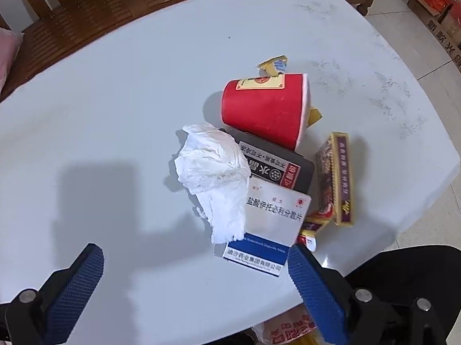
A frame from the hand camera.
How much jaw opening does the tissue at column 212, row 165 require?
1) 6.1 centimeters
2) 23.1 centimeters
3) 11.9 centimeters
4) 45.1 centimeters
1
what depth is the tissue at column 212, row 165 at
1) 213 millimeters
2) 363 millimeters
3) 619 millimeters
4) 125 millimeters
1
